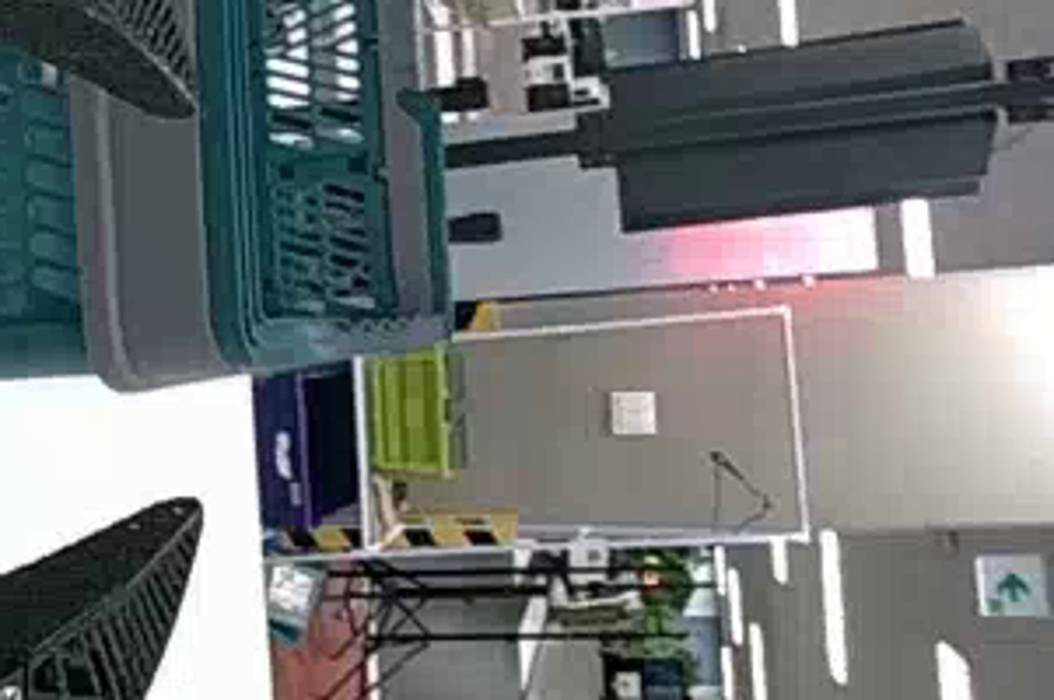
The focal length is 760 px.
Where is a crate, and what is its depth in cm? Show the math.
Pixel: (421, 446)
Endpoints: (374, 416), (461, 412)
Size in the image = sqrt((461 - 374)**2 + (416 - 412)**2) = 87 px
Physical size ~ 23.0 cm
Distance = focal length * physical size / size in the image = 760 * 23.0 / 87 = 200.9 cm
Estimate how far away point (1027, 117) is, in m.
1.35
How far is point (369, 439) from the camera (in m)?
1.98
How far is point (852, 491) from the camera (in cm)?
209.2
